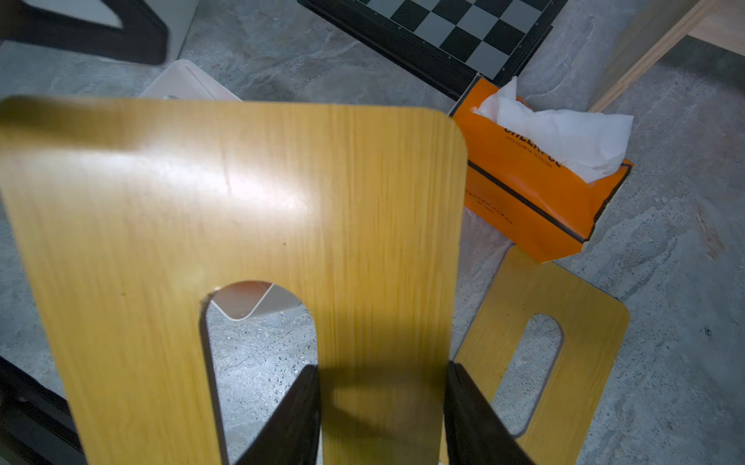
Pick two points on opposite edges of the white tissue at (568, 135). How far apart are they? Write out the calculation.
Actual size ≈ 12.4 cm
Edges: (480, 105), (624, 154)
Apparent size = √((624 − 480)² + (154 − 105)²) = 152 px
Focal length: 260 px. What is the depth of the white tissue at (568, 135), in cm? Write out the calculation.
Distance from the camera = focal length × actual size ÷ apparent size = 260 × 12.4 ÷ 152 = 21.2 cm
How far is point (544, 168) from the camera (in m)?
0.216
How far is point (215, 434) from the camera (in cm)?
9.4
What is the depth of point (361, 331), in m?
0.079
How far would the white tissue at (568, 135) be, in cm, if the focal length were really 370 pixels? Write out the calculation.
Distance from the camera = focal length × actual size ÷ apparent size = 370 × 12.4 ÷ 152 = 30.2 cm
